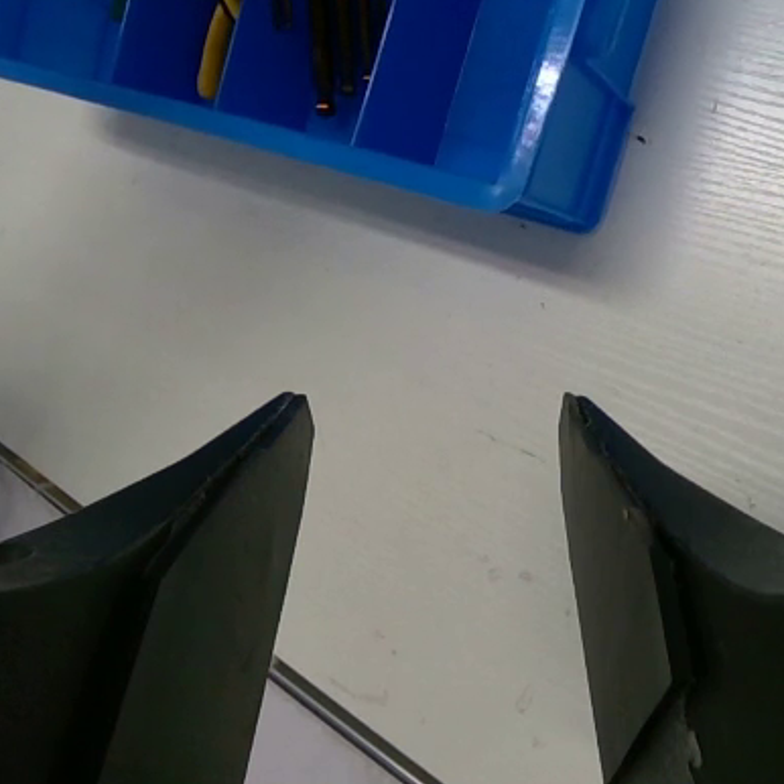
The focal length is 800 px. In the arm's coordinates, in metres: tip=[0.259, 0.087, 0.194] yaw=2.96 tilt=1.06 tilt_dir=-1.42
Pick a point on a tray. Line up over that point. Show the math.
Tray: at (569, 88)
Where the gripper would land: (691, 400)
Offset right in the picture ≈ -0.020 m
Offset up in the picture ≈ 0.104 m
Picture right, in the arm's axes = (cos(yaw), sin(yaw)) = (cos(2.96), sin(2.96)) = (-0.984, 0.181)
Picture up, in the arm's axes = (-sin(yaw), cos(yaw)) = (-0.181, -0.984)
Move = offset right × picture right + offset up × picture up = -0.020 × (-0.984, 0.181) + 0.104 × (-0.181, -0.984) = (0.001, -0.106) m
Goal = tip + move = (0.259, 0.087) + (0.001, -0.106) = (0.260, -0.019) m
Distance to move = √(0.001² + (-0.106)²) = 0.106 m
Lined up before the move (within 0.02 m)? 0.106 ≥ 0.02, so no
